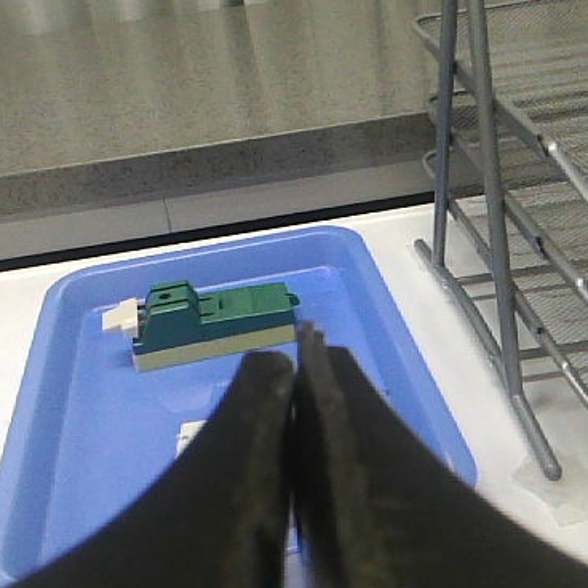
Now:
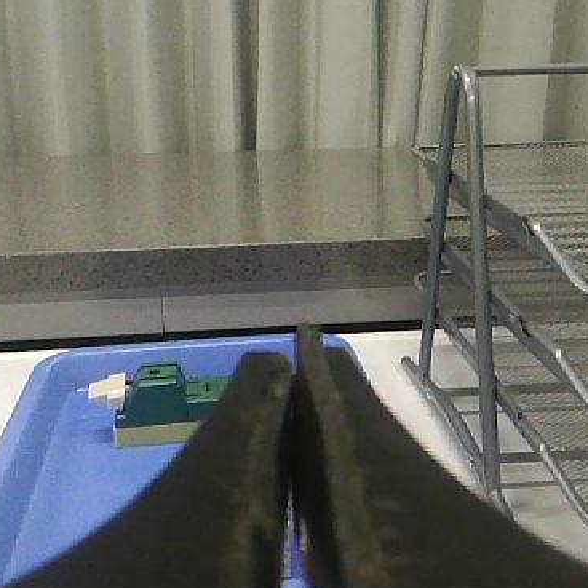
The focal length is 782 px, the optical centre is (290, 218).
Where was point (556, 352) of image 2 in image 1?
[577, 281]
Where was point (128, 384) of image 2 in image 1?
[141, 308]
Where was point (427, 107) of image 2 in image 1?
out of view
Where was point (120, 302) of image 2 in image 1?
[122, 209]
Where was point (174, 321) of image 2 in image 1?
[180, 221]
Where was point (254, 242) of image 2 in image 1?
[253, 134]
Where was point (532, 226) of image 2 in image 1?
[547, 145]
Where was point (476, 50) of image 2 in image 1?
out of view
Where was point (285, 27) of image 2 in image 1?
out of view
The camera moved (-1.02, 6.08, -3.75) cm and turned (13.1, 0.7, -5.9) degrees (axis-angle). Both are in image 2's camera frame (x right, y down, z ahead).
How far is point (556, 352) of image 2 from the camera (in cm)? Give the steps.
Same point in image 1: (577, 281)
Lens distortion: small
Without the rotation = (577, 281) rotated by (-13.1, -0.7, 5.9) degrees = (563, 497)
Disparity in y = 497 - 352 = 145 px
Pixels from centre = 497 - 218 = 279 px
Depth = (focal length * move down - pixels from centre * move ahead) / disparity = (782 * 6.08 - 279 * (-3.75)) / 145 = (4754.56 - (-1046.25)) / 145 = 5800.81 / 145 = 40.0 cm
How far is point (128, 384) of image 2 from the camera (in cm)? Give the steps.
Same point in image 1: (141, 308)
Lens distortion: small
Without the rotation = (141, 308) rotated by (-13.1, -0.7, 5.9) degrees = (104, 480)
Disparity in y = 480 - 384 = 96 px
Pixels from centre = 480 - 218 = 262 px
Depth = (focal length * move down - pixels from centre * move ahead) / disparity = (782 * 6.08 - 262 * (-3.75)) / 96 = (4754.56 - (-982.5)) / 96 = 5737.06 / 96 = 59.8 cm
